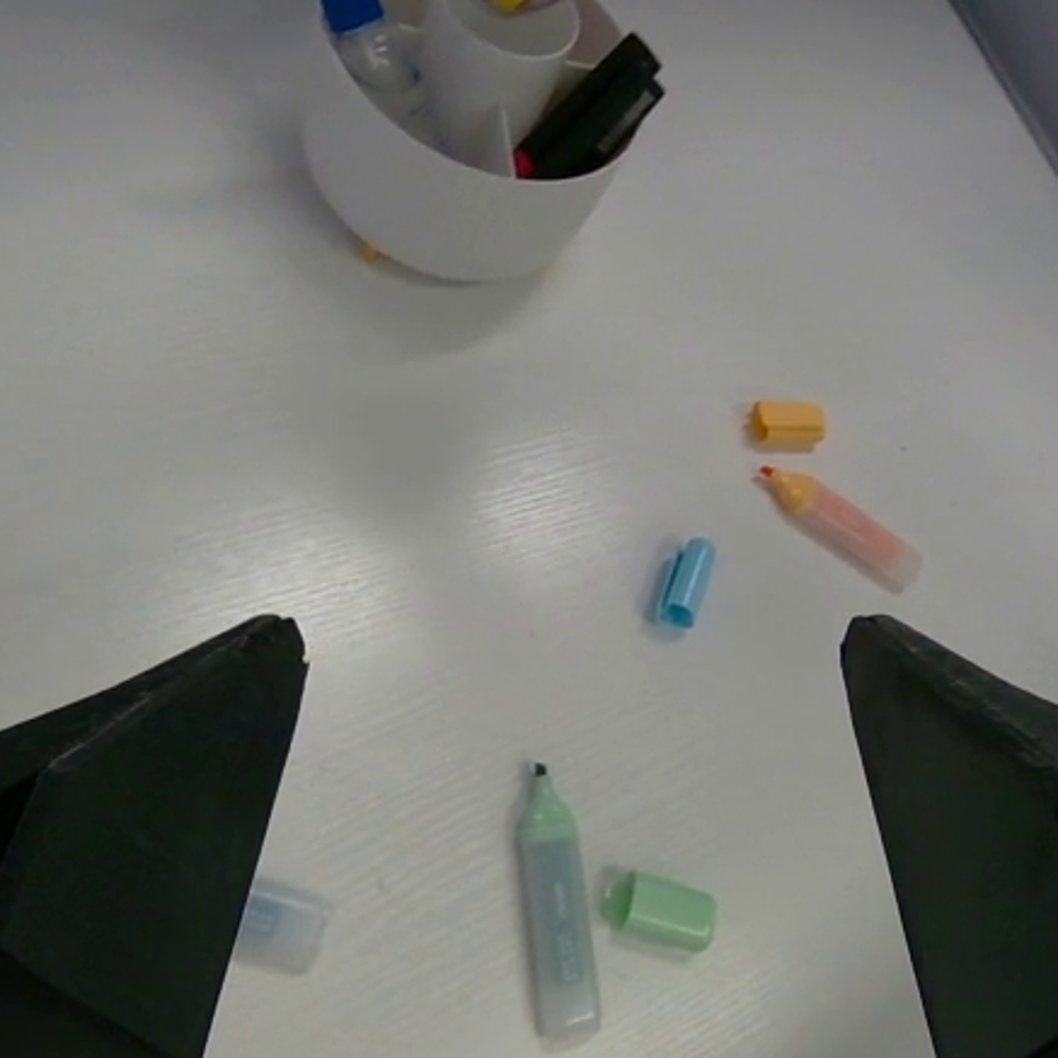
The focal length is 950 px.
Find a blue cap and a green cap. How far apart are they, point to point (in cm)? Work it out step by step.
Blue cap: at (683, 589), depth ≈ 43.9 cm
Green cap: at (652, 909), depth ≈ 37.8 cm
Offset in the image plane ≈ 12.6 cm
Depth offset = 43.9 − 37.8 = 6.1 cm
Total distance = √(offset in the image plane² + depth offset²) = √(12.6² + 6.1²) = 14.0 cm
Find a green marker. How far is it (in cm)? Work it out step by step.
Pixel: (548, 831)
Edge pixels: (542, 765), (570, 1035)
Size in the image = √((570 − 542)² + (1035 − 765)²) = 271 px
Real size ≈ 10.1 cm
Distance from the camera = focal length × real size / size in the image = 950 × 10.1 / 271 = 35.4 cm
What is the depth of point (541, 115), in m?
0.42
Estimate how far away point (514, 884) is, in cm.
37.5
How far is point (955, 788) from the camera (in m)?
0.10
